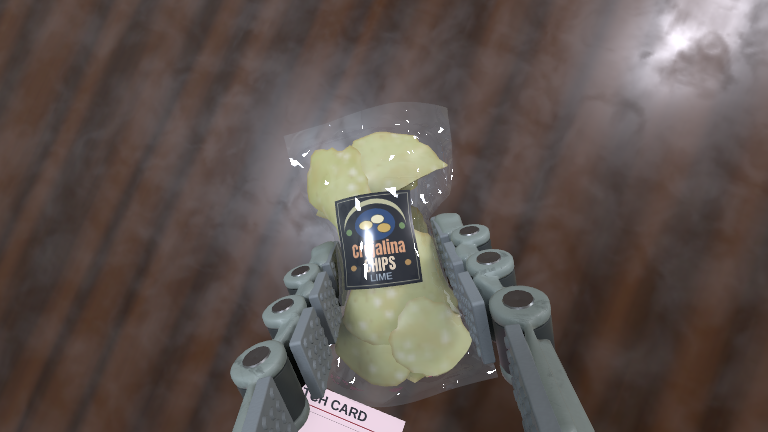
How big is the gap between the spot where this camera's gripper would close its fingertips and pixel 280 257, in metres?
0.17

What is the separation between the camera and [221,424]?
27.8cm

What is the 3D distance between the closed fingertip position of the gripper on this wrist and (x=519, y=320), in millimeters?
73

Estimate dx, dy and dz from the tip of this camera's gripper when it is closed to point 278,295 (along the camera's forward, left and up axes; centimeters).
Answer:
(13.5, 9.0, -4.4)

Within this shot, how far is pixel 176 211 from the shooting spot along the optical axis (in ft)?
0.98

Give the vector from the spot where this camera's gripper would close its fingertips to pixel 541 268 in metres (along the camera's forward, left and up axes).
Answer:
(0.116, -0.119, -0.018)

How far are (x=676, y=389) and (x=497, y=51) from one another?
0.29 meters

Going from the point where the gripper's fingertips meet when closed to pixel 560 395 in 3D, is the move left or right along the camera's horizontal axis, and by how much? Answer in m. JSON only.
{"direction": "right", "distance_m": 0.030}

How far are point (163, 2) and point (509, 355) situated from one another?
41.2 centimetres

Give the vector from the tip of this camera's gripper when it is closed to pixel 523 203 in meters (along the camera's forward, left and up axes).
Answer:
(0.122, -0.108, 0.032)

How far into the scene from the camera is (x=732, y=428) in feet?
0.79

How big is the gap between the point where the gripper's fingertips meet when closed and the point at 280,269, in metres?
0.17

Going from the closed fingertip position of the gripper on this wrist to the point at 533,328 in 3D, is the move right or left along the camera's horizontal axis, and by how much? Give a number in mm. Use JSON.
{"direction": "right", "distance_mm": 33}

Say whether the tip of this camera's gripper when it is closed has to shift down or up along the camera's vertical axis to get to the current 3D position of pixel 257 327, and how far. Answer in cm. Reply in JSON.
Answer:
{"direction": "down", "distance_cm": 7.0}

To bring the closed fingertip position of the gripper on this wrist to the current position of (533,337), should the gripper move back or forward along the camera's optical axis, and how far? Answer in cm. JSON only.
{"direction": "back", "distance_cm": 7.2}

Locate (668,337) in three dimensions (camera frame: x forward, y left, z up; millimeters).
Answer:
(250, -209, -89)

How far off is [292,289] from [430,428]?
19.7cm

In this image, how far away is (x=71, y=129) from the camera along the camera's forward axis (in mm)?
319

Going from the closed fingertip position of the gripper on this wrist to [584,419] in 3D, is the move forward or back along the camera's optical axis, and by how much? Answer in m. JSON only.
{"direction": "back", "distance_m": 0.085}

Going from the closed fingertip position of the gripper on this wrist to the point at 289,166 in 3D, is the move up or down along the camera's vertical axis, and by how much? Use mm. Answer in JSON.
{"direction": "up", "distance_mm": 65}
